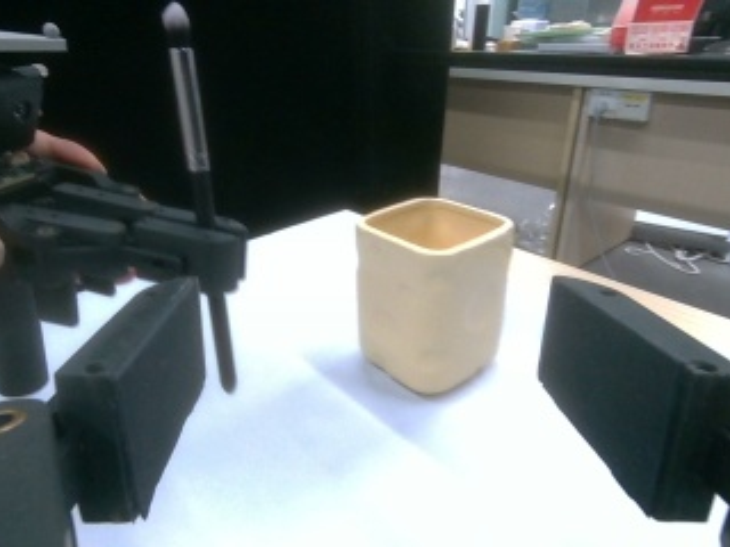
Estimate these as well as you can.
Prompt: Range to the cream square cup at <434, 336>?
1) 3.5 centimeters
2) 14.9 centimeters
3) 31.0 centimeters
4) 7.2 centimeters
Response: 3

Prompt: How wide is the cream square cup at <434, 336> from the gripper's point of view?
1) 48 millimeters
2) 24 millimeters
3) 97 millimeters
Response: 3

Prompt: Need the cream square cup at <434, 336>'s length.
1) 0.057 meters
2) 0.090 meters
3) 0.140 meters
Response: 3

